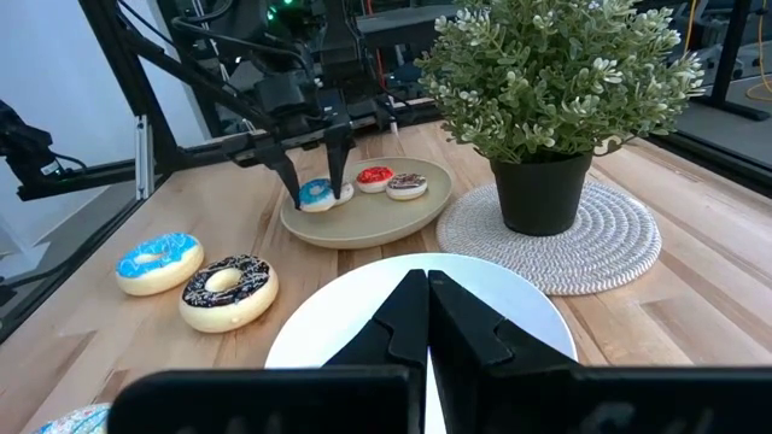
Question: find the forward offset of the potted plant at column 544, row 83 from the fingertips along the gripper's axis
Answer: It's 17.7 cm.

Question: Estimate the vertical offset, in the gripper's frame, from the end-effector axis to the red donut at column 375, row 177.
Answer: The up/down move of the end effector in its own frame that lines it up with the red donut at column 375, row 177 is 7.2 cm down.

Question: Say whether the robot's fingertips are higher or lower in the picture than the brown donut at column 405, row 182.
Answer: The robot's fingertips are lower in the picture.

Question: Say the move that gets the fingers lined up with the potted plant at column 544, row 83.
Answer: Shift it 9.0 cm right and 4.8 cm up.

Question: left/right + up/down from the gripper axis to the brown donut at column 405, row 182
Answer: The gripper should go 0.6 cm right and 7.2 cm down.

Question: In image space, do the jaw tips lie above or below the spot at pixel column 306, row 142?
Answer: In the image, the jaw tips are below the spot at pixel column 306, row 142.

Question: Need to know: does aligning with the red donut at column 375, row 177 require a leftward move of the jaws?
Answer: yes

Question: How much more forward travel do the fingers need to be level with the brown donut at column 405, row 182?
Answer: Around 36.9 cm forward.

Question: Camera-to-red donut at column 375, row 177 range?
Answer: 50.2 cm from the camera.

